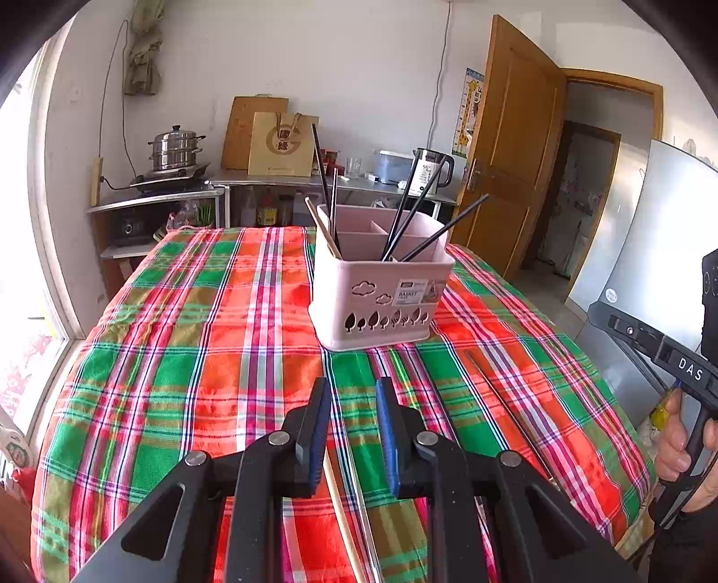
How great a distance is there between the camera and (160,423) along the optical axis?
0.19 metres

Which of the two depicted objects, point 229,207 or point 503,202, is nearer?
point 229,207

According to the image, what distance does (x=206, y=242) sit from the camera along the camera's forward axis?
485 millimetres

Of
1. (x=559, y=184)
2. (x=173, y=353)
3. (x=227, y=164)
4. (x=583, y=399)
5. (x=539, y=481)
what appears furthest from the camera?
(x=559, y=184)

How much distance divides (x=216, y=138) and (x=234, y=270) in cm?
130.2

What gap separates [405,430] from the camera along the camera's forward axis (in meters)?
0.08

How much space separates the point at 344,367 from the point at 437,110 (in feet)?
5.87

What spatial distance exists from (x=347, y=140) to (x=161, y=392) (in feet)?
5.21

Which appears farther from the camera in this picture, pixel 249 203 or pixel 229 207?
pixel 249 203

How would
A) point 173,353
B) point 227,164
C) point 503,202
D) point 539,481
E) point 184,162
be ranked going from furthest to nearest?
point 503,202 → point 227,164 → point 184,162 → point 173,353 → point 539,481

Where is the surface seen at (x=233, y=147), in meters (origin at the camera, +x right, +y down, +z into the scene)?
(-0.659, -0.899, 1.184)

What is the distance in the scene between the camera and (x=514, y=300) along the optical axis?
0.49 m

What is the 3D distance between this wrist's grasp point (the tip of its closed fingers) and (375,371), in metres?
0.16

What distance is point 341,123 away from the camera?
4.276 feet

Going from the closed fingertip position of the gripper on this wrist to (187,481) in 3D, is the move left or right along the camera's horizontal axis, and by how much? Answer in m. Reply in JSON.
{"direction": "left", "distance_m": 0.046}

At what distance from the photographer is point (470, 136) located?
1.22 m

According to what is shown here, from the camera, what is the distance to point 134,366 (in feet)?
0.74

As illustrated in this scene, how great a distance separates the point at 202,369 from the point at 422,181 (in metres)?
1.26

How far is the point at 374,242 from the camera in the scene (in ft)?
0.97

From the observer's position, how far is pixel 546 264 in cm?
302.0

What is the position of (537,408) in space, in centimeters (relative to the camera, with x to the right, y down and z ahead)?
(22.2, 11.6, 26.9)

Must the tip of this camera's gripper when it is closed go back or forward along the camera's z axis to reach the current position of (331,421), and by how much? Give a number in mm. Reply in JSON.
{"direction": "forward", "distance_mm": 104}

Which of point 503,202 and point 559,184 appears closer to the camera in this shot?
point 503,202

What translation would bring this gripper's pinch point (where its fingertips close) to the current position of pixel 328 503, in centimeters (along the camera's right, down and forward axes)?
(-2.0, 10.7, 4.0)

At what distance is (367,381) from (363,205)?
1.46m

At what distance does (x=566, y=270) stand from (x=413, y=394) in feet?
13.98

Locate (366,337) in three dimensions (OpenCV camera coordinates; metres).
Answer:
(0.013, 0.027, 0.319)
